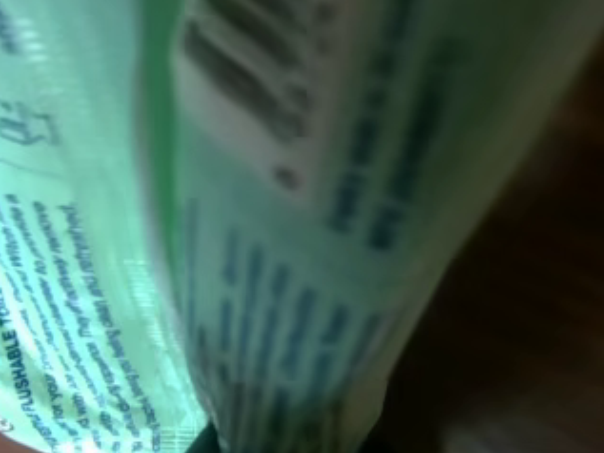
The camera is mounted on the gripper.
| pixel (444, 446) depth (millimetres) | 97 |
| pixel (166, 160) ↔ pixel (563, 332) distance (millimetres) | 63 |
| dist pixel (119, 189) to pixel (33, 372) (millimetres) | 49 |
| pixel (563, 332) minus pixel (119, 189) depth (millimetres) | -24 |
